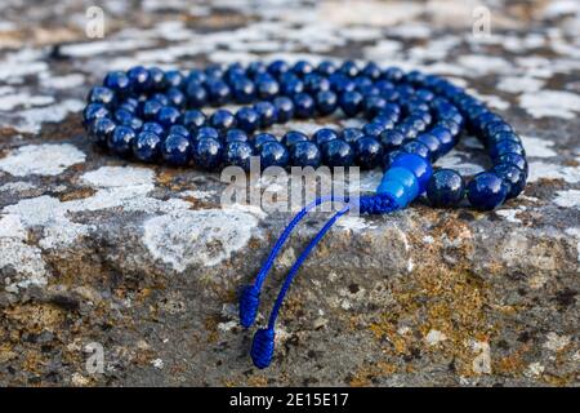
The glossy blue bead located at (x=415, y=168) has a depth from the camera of 23 cm.
